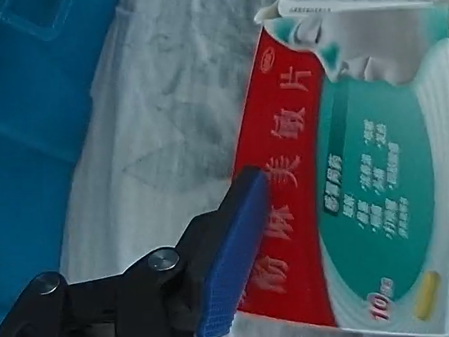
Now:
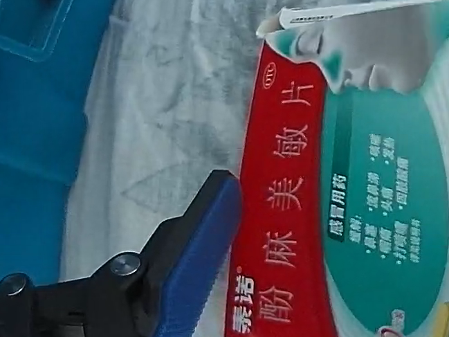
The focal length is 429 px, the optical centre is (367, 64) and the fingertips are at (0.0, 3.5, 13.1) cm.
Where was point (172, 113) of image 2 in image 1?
[172, 96]
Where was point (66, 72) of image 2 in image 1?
[74, 57]
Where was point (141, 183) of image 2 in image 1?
[141, 160]
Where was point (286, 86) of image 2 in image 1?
[284, 71]
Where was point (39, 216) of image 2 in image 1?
[45, 191]
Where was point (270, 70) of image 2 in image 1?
[268, 56]
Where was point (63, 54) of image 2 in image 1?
[72, 39]
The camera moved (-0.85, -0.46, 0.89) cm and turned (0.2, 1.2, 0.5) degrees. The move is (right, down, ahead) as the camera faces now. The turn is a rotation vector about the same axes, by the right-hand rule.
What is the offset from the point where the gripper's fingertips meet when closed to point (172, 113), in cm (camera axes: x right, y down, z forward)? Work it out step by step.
Same point in image 1: (172, 96)
Lens distortion: too large to triangulate
Estimated depth ≈ 15.4 cm
Right of the camera ≈ -7.6 cm
Down from the camera ≈ 1.9 cm
Offset = (right, down, depth) - fingertips = (-7.6, 1.9, 15.4) - (0.0, 3.5, 13.1) = (-7.6, -1.6, 2.3) cm
If I closed now, would that point be between the fingertips? no
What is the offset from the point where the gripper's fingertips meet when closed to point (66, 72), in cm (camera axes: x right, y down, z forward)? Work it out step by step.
Same point in image 1: (74, 57)
Lens distortion: too large to triangulate
Estimated depth ≈ 14.1 cm
Right of the camera ≈ -12.1 cm
Down from the camera ≈ 0.3 cm
Offset = (right, down, depth) - fingertips = (-12.1, 0.3, 14.1) - (0.0, 3.5, 13.1) = (-12.1, -3.2, 1.0) cm
If I closed now, would that point be between the fingertips? no
